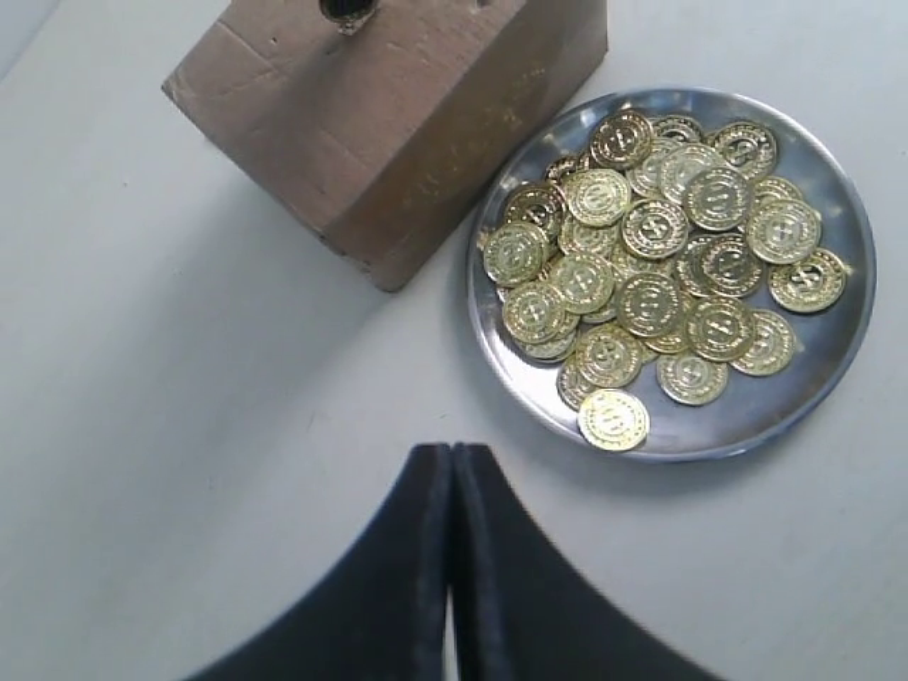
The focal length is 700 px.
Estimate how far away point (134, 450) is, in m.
0.45
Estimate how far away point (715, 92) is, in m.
0.38
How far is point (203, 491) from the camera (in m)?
0.42
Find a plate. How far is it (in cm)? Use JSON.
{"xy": [758, 410], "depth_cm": 34.7}
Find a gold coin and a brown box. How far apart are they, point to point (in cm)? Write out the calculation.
Gold coin: pixel (771, 353), depth ≈ 35.2 cm
Brown box: pixel (376, 131), depth ≈ 32.3 cm
Offset across the image ≈ 22.1 cm
Depth offset = 35.2 − 32.3 = 2.9 cm
Straight-line distance = √(offset across the image² + depth offset²) = √(22.1² + 2.9²) = 22.3 cm
